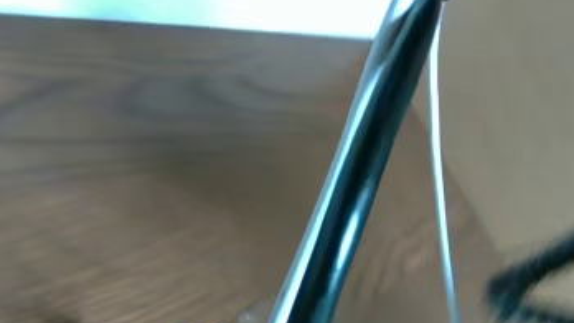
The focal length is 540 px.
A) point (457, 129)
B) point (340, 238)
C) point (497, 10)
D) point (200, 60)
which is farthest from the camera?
point (457, 129)

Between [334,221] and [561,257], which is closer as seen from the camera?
[334,221]

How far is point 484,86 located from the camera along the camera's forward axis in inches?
33.02

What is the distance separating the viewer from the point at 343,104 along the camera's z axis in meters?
0.751

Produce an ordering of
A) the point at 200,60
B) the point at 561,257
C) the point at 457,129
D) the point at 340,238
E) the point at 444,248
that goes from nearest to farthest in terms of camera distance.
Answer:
1. the point at 340,238
2. the point at 561,257
3. the point at 200,60
4. the point at 444,248
5. the point at 457,129

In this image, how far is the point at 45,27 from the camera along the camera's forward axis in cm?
45.3

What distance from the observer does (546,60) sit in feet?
2.568

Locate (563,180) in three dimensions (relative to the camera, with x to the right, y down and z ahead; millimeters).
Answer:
(400, 28, 791)

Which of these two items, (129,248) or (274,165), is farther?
(274,165)

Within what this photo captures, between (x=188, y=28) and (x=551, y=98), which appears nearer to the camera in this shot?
(x=188, y=28)

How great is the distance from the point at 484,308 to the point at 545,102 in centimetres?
31.0

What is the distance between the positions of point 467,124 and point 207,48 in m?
0.464

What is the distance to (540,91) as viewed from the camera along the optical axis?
0.794 m

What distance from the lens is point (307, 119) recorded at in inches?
26.28

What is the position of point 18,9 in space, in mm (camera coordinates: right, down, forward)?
(-223, -126, 435)

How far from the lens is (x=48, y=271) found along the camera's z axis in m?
0.353

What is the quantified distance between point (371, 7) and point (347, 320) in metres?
0.480

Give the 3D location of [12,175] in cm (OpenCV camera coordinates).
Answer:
(-19.3, 1.0, 36.8)

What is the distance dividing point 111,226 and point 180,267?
6.6 cm

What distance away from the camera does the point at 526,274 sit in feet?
0.725

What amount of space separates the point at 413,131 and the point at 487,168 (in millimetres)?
129

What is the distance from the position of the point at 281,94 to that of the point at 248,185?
0.162 m

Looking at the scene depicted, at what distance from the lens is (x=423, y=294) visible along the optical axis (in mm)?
656
